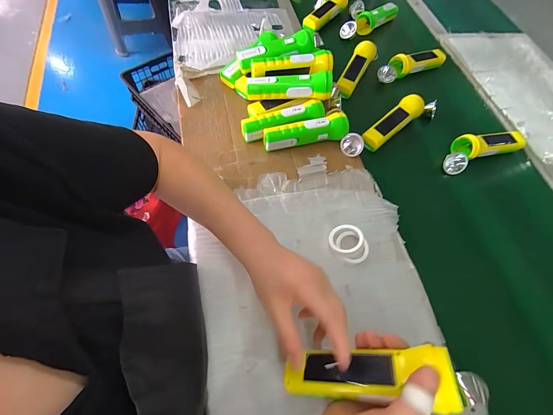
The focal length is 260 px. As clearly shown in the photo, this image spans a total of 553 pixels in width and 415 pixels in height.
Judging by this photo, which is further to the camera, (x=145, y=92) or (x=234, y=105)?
(x=145, y=92)

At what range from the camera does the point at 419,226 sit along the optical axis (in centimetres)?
54.7

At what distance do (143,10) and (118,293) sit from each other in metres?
1.745

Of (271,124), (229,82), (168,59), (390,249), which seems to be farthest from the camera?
(168,59)

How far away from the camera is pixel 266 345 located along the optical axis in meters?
0.343

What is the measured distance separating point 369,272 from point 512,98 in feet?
1.742

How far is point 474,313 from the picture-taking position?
0.504 meters

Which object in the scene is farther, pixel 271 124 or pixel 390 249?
pixel 271 124

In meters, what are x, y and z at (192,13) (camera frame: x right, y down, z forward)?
(-0.194, -0.450, 0.595)

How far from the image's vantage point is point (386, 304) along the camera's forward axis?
0.381 metres

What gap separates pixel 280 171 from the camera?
47.3 centimetres

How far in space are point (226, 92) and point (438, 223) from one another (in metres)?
0.524

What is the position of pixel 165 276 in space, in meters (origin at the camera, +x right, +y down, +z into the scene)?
(-0.105, 0.066, 0.242)

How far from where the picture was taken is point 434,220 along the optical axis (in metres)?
0.535

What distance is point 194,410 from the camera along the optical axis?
8.52 inches

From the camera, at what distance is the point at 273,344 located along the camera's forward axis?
0.345m

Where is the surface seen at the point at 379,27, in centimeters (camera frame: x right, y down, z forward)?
(27.2, -47.3, 67.5)

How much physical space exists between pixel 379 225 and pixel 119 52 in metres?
1.521

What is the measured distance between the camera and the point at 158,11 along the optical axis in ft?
3.815

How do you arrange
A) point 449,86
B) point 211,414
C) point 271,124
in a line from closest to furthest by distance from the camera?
1. point 211,414
2. point 271,124
3. point 449,86

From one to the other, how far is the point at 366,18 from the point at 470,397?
29.32 inches

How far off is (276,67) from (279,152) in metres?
0.156

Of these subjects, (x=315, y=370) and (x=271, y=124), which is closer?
(x=315, y=370)
